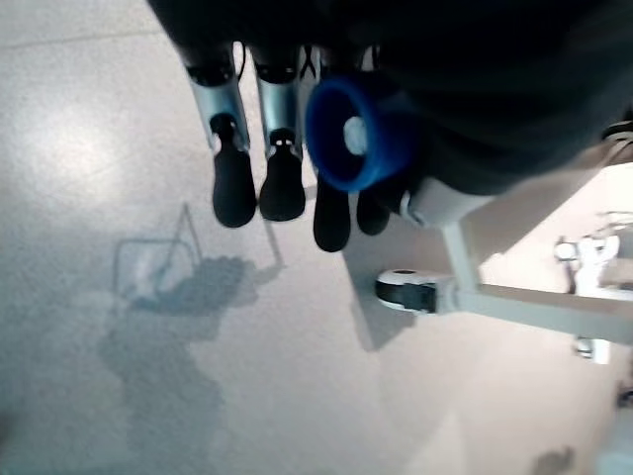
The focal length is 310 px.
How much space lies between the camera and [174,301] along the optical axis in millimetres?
460

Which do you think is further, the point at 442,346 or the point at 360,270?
the point at 442,346

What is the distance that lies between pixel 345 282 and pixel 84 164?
0.445 m

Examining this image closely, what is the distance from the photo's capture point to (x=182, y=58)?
0.093 meters

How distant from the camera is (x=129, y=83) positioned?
44.0 cm

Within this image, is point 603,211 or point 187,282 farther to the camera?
point 603,211

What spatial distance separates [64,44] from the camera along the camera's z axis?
0.405m

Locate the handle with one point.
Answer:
[351,134]

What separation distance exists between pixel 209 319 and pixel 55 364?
19.1 centimetres

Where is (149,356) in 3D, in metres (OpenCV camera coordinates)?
(-0.246, 0.145, 0.444)

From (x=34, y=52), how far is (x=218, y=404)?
547mm

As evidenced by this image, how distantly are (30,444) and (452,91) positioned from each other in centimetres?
57.9

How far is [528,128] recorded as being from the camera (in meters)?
0.059

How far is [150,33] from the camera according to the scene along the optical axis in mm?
453

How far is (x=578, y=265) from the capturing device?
1049 mm

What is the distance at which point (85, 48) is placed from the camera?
0.416 meters

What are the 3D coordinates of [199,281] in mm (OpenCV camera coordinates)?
(-189, 40, 477)

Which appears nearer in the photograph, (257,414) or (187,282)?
(187,282)
